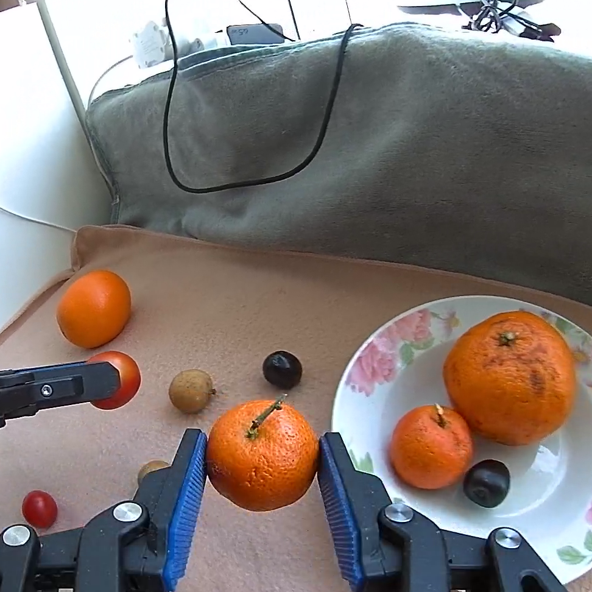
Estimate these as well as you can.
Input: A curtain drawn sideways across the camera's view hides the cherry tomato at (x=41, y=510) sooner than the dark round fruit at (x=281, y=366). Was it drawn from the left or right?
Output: Left.
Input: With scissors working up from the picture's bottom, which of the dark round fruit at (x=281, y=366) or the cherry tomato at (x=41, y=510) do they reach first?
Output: The cherry tomato.
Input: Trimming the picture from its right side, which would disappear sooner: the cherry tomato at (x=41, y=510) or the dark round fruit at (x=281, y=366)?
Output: The dark round fruit.
